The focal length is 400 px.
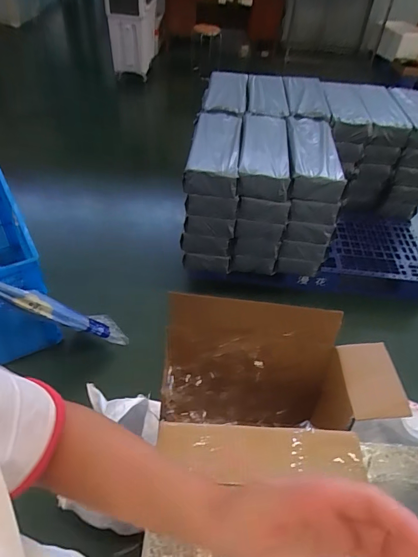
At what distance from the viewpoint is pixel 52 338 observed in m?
1.763

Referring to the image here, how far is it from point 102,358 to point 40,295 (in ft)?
1.612

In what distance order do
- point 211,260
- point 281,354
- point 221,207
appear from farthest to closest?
point 211,260
point 221,207
point 281,354

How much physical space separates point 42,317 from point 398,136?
6.949ft

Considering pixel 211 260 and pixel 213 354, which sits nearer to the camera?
pixel 213 354

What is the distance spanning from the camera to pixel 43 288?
1560mm

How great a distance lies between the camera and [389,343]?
83.67 inches

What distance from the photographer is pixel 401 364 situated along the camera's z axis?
2.049 m

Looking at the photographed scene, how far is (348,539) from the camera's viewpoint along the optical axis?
0.235 meters

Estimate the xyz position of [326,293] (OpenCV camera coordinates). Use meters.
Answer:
(0.659, 0.084, 2.230)

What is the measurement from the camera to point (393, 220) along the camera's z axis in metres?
2.542

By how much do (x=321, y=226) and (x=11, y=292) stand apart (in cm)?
132.5

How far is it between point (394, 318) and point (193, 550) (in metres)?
1.899

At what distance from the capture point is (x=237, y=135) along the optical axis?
1.923 m

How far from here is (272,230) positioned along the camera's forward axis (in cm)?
186.4

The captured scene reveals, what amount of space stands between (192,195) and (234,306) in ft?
2.949

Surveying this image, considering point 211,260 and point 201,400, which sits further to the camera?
point 211,260

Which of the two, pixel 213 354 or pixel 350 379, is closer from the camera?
pixel 350 379

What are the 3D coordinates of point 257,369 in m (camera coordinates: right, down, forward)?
(0.121, 0.230, 1.004)

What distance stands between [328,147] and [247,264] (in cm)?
68.9

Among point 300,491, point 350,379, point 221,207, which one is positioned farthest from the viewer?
point 221,207

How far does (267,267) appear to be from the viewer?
201.6 centimetres

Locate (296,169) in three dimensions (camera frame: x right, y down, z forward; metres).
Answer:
(0.386, -0.481, 1.764)
